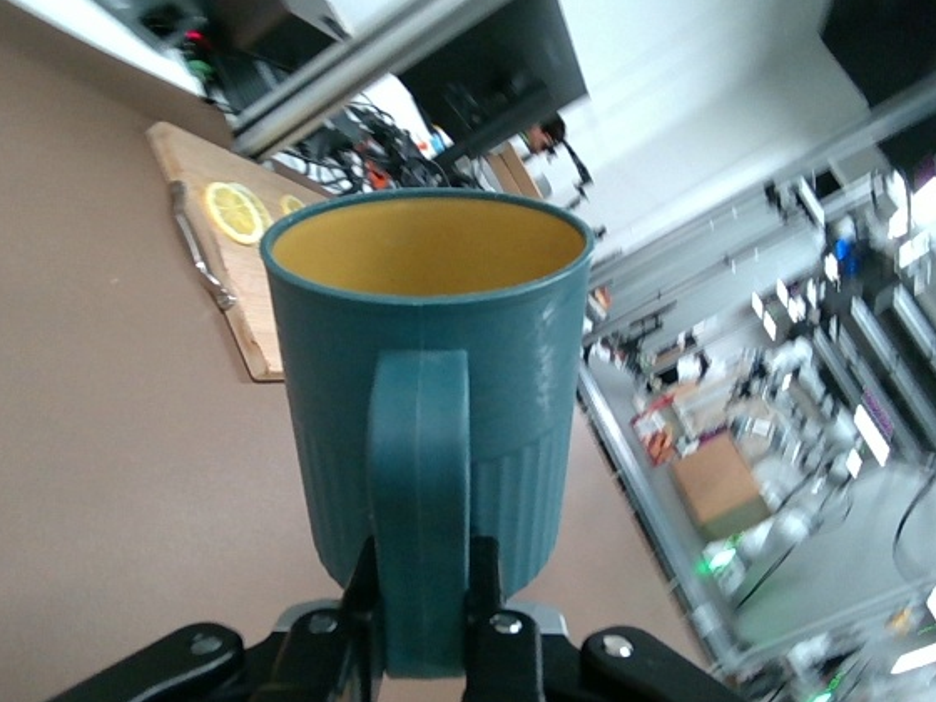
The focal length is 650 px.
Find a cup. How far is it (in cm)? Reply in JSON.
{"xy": [428, 305], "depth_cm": 12.4}
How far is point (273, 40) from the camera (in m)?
0.690
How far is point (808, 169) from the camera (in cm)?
161.6
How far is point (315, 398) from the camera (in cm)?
14.4
